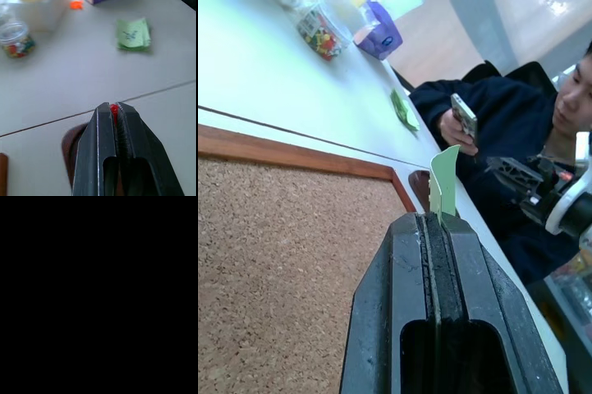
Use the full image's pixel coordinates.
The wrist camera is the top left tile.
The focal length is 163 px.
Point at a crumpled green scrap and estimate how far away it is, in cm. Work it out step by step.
Pixel: (134, 34)
Edge pixels: (115, 34), (150, 34)
Size in the image = 150 - 115 = 35 px
Real size ≈ 6.0 cm
Depth = focal length · real size / size in the image = 163 · 6.0 / 35 = 27.9 cm
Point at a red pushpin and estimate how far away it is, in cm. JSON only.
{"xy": [114, 108], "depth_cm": 8.8}
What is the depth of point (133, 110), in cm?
7.8
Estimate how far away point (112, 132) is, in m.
0.066
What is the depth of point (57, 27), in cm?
34.2
